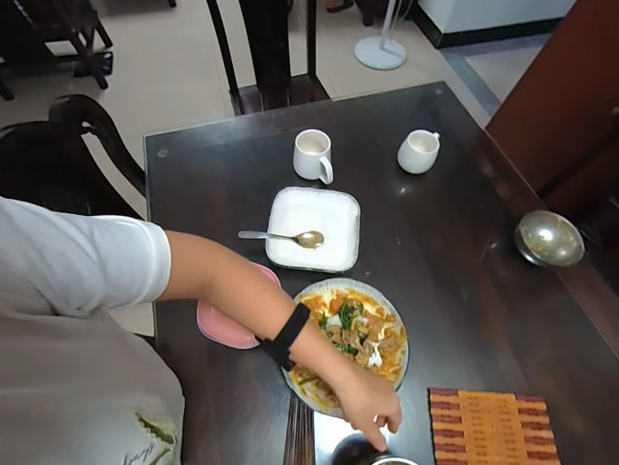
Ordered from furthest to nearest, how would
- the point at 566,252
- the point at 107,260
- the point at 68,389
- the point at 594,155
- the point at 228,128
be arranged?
the point at 594,155 > the point at 228,128 > the point at 566,252 > the point at 107,260 > the point at 68,389

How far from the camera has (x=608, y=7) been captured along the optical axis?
1.041 meters

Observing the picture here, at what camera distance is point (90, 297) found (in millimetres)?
239

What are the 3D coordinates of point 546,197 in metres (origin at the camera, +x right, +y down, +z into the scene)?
(0.933, -0.139, 1.146)

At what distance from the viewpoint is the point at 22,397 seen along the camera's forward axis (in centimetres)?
17.2

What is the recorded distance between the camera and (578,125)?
1223 millimetres

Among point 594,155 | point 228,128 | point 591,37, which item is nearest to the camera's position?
point 228,128

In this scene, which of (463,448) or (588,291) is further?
(588,291)

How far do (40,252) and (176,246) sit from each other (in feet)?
0.424

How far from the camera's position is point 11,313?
18.3 cm

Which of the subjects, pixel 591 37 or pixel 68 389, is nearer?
pixel 68 389

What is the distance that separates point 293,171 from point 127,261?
0.524 meters

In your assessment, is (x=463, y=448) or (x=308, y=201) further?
(x=308, y=201)

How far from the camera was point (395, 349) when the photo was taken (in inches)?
20.01

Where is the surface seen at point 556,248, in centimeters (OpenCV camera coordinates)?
(53.8, 3.5, 63.4)

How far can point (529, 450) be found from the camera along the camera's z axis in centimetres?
48.2

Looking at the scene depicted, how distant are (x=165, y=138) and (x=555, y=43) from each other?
5.077 ft

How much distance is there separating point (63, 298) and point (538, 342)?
2.822 ft

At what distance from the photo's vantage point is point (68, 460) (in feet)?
0.624

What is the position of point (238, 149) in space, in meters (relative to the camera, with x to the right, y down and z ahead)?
(-0.188, -0.221, 0.776)

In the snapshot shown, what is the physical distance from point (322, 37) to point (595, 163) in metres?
1.996

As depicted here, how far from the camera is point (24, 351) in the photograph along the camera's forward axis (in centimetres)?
18.5

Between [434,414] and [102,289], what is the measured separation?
0.537 meters
